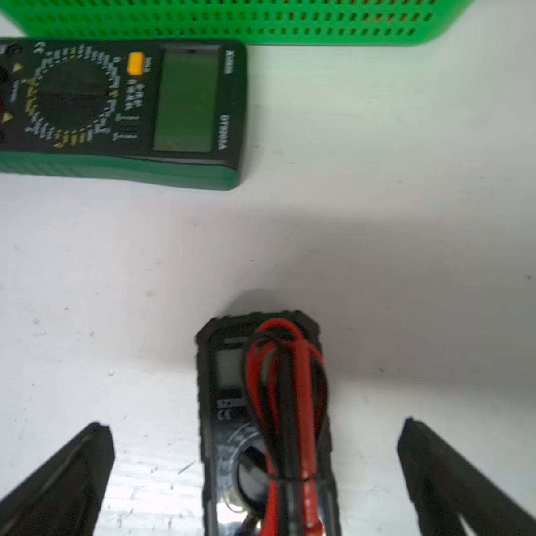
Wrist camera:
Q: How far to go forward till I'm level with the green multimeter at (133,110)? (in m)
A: ~0.132 meters
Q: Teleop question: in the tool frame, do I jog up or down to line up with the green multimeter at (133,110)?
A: Up
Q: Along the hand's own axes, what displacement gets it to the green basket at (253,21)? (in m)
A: Left by 0.002 meters; up by 0.131 meters; forward by 0.167 meters
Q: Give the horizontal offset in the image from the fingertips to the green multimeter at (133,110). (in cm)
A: Left by 7.2 centimeters
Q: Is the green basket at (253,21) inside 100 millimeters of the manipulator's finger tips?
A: No
